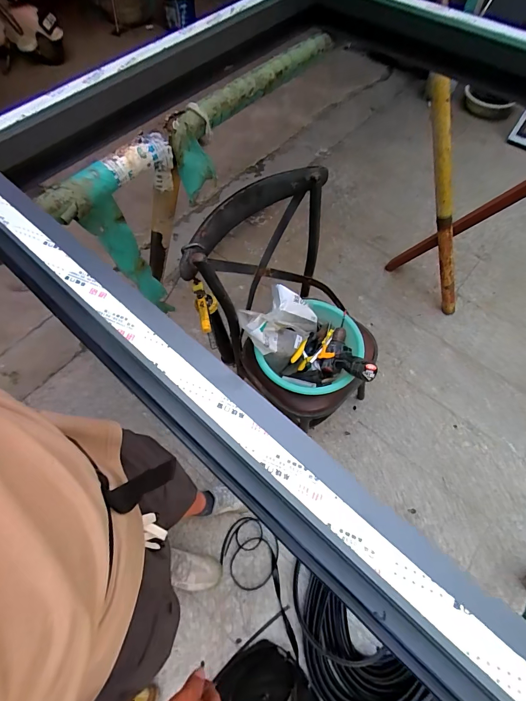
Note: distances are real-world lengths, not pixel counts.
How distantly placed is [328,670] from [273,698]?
203mm

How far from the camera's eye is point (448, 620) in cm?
24.1

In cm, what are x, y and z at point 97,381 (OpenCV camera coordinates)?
(-72.8, 13.7, 154.2)

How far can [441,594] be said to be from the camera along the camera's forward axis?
0.813 feet

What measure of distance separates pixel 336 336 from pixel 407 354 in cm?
72.5

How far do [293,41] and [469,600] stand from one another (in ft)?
3.257

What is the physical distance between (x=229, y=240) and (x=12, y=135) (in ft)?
4.844

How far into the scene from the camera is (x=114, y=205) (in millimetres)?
656

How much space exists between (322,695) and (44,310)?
1.888 metres

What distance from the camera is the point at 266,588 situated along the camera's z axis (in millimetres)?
1202

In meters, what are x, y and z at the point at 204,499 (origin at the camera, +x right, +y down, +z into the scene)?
(-0.201, 0.507, 1.192)

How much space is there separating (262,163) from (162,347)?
2033mm

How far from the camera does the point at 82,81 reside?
54.0cm

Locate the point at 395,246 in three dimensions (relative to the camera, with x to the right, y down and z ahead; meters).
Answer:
(0.771, -0.606, 2.027)

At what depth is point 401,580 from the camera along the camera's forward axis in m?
0.251

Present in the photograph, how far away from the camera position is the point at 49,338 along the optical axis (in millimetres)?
1601

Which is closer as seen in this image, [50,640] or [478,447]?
[50,640]

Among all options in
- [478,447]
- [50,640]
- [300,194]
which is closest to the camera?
[50,640]

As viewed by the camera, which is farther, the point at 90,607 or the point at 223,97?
the point at 223,97

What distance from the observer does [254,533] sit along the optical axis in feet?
4.194

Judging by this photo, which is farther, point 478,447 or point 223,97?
point 478,447

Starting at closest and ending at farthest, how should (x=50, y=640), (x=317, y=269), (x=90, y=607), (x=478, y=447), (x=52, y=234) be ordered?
(x=50, y=640)
(x=90, y=607)
(x=52, y=234)
(x=478, y=447)
(x=317, y=269)

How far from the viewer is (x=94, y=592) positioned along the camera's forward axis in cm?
29.2
